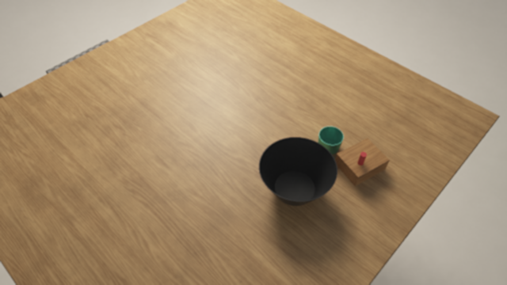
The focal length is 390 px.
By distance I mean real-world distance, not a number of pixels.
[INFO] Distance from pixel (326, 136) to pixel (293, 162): 0.120m
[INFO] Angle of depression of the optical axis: 51 deg
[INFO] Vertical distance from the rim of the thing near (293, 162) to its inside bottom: 0.076m
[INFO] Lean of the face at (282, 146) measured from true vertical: 23 deg
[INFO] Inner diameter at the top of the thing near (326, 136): 0.053m
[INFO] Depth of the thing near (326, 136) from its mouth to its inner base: 0.038m
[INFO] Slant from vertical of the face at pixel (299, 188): 90 deg
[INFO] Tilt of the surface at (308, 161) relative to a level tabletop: 66 deg
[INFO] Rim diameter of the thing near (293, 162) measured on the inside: 0.152m
